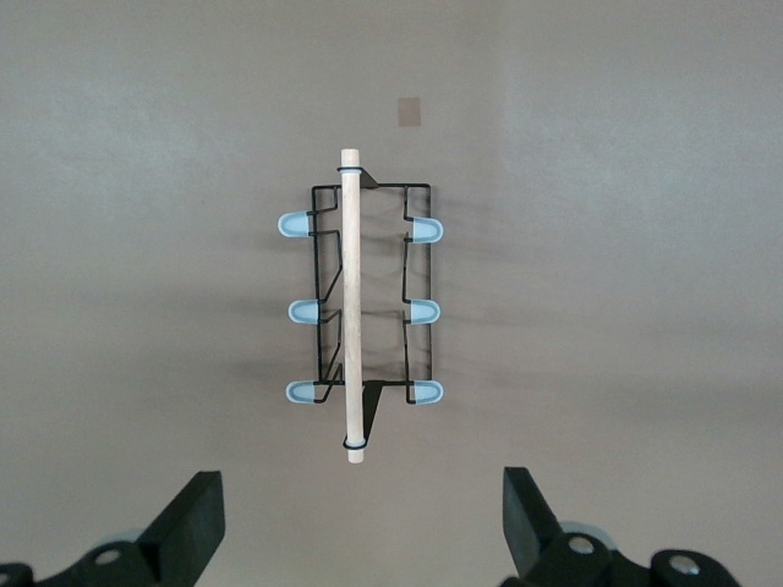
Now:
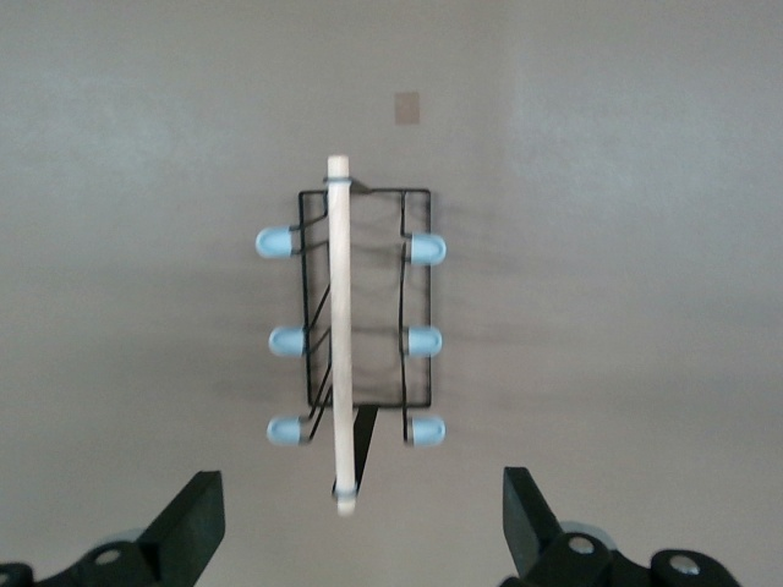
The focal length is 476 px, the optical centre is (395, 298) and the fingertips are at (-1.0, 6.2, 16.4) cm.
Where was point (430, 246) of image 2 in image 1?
[429, 227]
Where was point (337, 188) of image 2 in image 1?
[349, 176]
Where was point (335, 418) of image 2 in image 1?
[346, 378]
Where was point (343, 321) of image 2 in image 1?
[354, 290]
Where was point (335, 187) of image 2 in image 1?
[348, 175]
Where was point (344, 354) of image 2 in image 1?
[354, 320]
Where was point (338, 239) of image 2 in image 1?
[350, 218]
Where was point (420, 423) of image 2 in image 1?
[421, 386]
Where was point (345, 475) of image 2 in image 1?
[355, 430]
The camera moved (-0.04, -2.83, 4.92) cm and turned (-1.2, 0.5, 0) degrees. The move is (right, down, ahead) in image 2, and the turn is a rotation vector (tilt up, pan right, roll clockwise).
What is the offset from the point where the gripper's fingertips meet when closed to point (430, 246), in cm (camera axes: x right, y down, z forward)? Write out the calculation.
In image 1: (429, 227)
Lens distortion: small
With the camera's turn undone = (429, 227) rotated by (1.2, -0.5, 0) degrees = (425, 217)
Disparity in y = 217 − 246 = -29 px
Pixels from centre = 217 − 298 = -81 px
Depth = (focal length × move down − pixels from centre × move ahead) ÷ disparity = (476 × (-2.83) − (-81) × 4.92) ÷ (-29) = (-1347.08 − (-398.52)) ÷ (-29) = -948.56 ÷ (-29) = 32.7 cm
Right of the camera = (x − centre x) × depth ÷ focal length = (430 − 395) × 32.7 ÷ 476 = 2.4 cm
Down from the camera = (y − centre y) × depth ÷ focal length = (246 − 298) × 32.7 ÷ 476 = -3.6 cm
Offset = (right, down, depth) − fingertips = (2.4, -3.6, 32.7) − (-1.0, 6.2, 16.4) = (3.4, -9.8, 16.3) cm
Between the fingers? no
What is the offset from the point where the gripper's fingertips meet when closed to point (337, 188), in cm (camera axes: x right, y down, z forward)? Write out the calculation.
In image 1: (349, 176)
Lens distortion: small
With the camera's turn undone = (349, 176) rotated by (1.2, -0.5, 0) degrees = (345, 165)
Disparity in y = 165 − 188 = -23 px
Pixels from centre = 165 − 298 = -133 px
Depth = (focal length × move down − pixels from centre × move ahead) ÷ disparity = (476 × (-2.83) − (-133) × 4.92) ÷ (-23) = (-1347.08 − (-654.36)) ÷ (-23) = -692.72 ÷ (-23) = 30.1 cm
Right of the camera = (x − centre x) × depth ÷ focal length = (337 − 395) × 30.1 ÷ 476 = -3.7 cm
Down from the camera = (y − centre y) × depth ÷ focal length = (188 − 298) × 30.1 ÷ 476 = -7.0 cm
Offset = (right, down, depth) − fingertips = (-3.7, -7.0, 30.1) − (-1.0, 6.2, 16.4) = (-2.7, -13.2, 13.7) cm
Between the fingers? no
